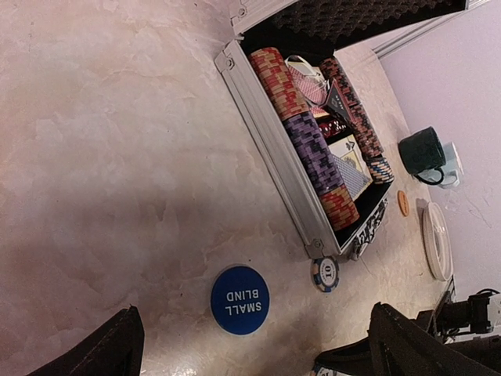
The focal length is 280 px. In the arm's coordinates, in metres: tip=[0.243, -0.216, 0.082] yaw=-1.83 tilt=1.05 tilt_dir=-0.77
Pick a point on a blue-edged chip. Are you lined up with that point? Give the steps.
Blue-edged chip: pixel (324, 268)
Where the gripper would land, going straight down: (171, 314)
Gap right in the picture ≈ 0.148 m
Gap up in the picture ≈ 0.036 m
Picture right, in the arm's axes = (cos(yaw), sin(yaw)) = (cos(-1.83), sin(-1.83)) = (-0.256, -0.967)
Picture up, in the arm's axes = (-sin(yaw), cos(yaw)) = (0.967, -0.256)
Move = gap right * picture right + gap up * picture up = 0.148 * (-0.256, -0.967) + 0.036 * (0.967, -0.256) = (-0.003, -0.152) m
New position = tip + move = (0.243, -0.216) + (-0.003, -0.152) = (0.240, -0.368) m
Distance to move = sqrt((-0.003)^2 + (-0.152)^2) = 0.152 m
Lined up (within 0.02 m)? 0.152 >= 0.02, so no
